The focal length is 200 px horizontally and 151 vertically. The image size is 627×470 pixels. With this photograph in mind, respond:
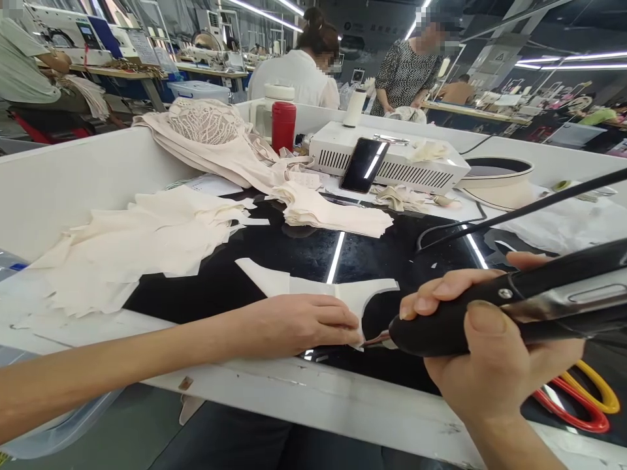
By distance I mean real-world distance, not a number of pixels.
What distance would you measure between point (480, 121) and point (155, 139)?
3881 millimetres

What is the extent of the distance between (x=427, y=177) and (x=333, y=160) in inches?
9.68

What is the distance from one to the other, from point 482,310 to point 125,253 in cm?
38.9

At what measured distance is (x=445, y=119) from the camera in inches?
102.42

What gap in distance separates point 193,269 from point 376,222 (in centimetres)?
34.1

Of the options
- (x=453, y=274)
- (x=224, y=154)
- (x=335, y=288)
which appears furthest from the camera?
(x=224, y=154)

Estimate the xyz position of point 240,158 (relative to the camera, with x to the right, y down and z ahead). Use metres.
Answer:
(-0.151, -0.209, 0.412)

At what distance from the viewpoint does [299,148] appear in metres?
0.638

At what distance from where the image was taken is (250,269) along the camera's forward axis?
0.284m

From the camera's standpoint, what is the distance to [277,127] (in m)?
0.550

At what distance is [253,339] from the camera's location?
0.180 m

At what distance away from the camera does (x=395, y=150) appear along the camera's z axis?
555 millimetres

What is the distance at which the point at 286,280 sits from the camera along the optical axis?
0.281 m

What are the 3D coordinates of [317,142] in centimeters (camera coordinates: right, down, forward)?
(0.9, -30.4, 50.1)

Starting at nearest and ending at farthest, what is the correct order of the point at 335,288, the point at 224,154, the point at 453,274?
1. the point at 453,274
2. the point at 335,288
3. the point at 224,154

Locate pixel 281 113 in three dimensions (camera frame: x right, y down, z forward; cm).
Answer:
(-8.4, -41.4, 51.8)

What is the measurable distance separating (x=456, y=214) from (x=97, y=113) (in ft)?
8.397

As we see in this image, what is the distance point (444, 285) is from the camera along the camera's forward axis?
134 mm

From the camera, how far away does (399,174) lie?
0.527 m

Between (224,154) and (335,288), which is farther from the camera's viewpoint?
(224,154)

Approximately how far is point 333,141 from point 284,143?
0.518 ft
